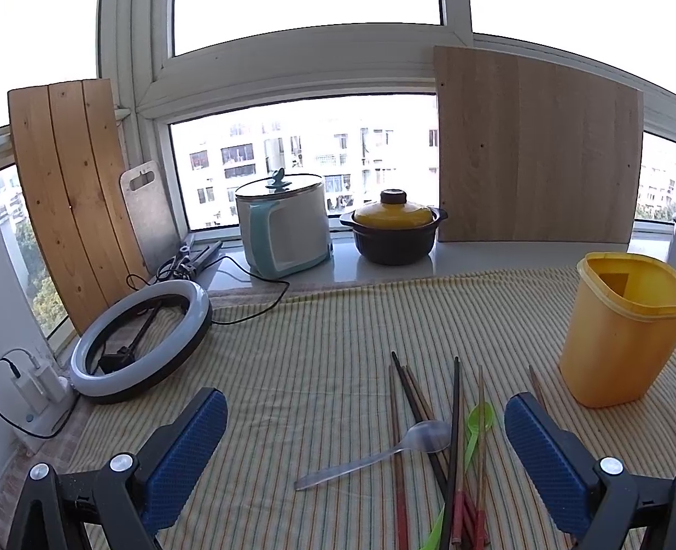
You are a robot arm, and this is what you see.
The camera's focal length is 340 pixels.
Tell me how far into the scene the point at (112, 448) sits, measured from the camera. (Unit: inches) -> It's about 10.7 in away.
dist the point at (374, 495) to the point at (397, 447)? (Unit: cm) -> 5.3 cm or so.
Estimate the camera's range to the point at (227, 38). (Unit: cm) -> 54.1 cm or so.
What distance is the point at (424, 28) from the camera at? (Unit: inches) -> Looks like 20.0 in.
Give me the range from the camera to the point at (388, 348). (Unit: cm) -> Roughly 39.5 cm from the viewpoint.
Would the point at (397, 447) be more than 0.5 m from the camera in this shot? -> no
